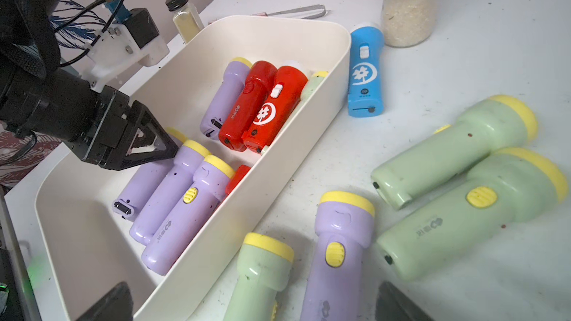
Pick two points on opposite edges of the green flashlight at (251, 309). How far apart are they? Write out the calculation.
True size: about 3.6 cm
Opposite edges: (229, 303), (274, 316)
Apparent size = sqrt((274 - 229)^2 + (316 - 303)^2) = 47 px
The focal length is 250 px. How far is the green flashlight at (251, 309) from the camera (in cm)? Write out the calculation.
Depth = focal length * true size / apparent size = 250 * 3.6 / 47 = 19.1 cm
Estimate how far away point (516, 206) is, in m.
0.16
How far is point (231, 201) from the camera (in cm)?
19.7
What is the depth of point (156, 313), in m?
0.18
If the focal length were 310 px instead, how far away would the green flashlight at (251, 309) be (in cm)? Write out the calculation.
Depth = focal length * true size / apparent size = 310 * 3.6 / 47 = 23.7 cm
